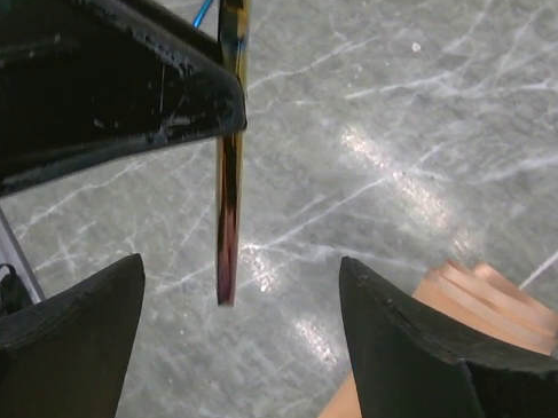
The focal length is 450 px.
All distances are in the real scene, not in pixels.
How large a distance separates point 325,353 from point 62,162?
0.295 meters

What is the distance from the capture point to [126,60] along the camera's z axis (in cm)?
8.8

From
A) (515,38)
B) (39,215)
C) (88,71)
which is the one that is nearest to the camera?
(88,71)

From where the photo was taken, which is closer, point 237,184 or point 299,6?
point 237,184

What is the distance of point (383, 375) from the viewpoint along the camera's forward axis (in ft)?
0.340

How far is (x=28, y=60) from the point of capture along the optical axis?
83 mm

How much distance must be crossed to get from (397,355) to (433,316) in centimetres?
1.2

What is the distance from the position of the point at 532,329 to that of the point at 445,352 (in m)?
0.235

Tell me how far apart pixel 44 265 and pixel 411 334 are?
0.496 meters

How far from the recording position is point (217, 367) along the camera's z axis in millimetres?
382

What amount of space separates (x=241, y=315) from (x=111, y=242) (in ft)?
0.547

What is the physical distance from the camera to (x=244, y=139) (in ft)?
1.355

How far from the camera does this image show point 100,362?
0.361 ft

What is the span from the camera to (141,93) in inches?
3.62

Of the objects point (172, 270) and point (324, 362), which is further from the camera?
point (172, 270)

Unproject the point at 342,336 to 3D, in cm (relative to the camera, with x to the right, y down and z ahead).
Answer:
(4.8, 9.7, 34.5)

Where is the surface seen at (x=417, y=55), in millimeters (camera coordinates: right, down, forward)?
(110, -122, 364)

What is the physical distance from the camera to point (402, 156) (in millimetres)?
354

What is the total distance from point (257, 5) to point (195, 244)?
9.37 inches

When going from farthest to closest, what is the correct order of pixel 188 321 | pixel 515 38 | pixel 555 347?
pixel 188 321
pixel 515 38
pixel 555 347

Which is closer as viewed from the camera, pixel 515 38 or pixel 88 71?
pixel 88 71

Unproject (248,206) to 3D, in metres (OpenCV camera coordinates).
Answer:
(-0.028, -0.002, 0.399)

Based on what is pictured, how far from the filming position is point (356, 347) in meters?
0.130
